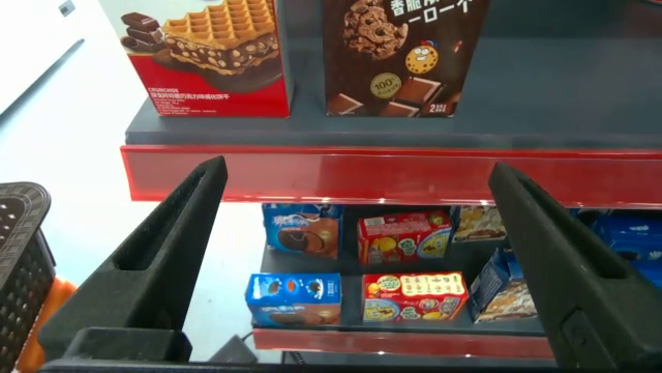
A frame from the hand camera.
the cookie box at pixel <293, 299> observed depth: 48 centimeters
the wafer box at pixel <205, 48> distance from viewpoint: 20 centimeters
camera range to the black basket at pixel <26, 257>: 26 centimeters
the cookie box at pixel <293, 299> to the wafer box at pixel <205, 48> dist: 36 centimeters
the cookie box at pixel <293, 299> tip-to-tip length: 13 centimeters
